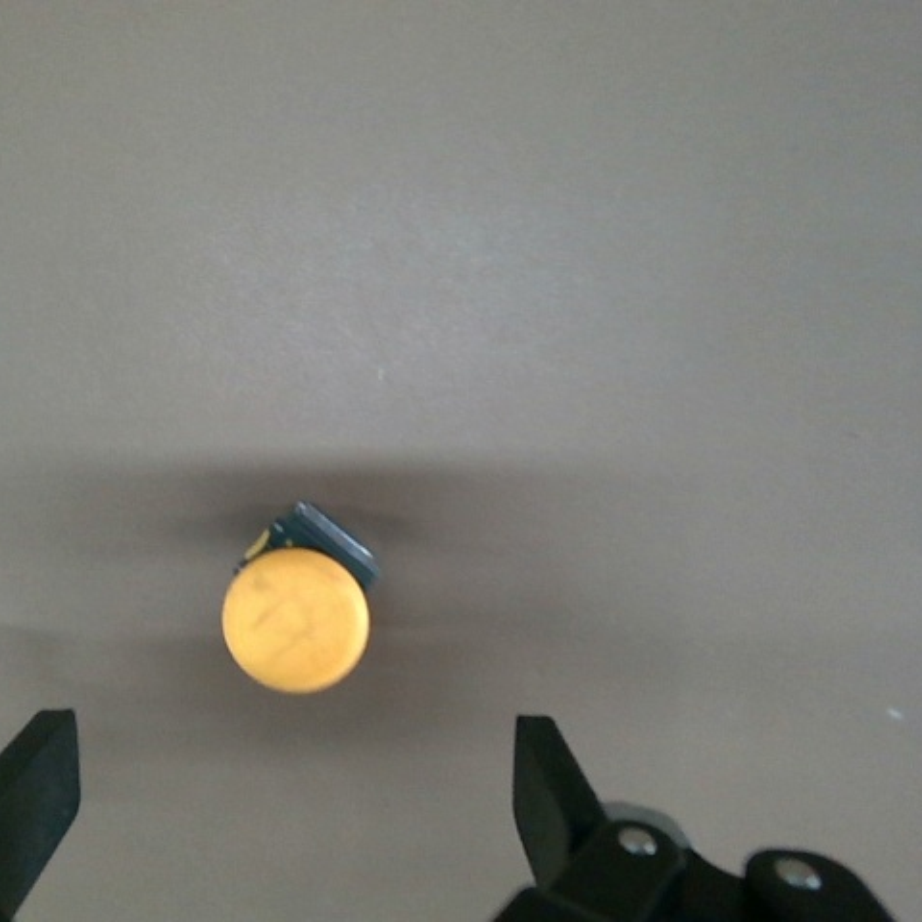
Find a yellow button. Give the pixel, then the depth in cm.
294,619, 19.6 centimetres
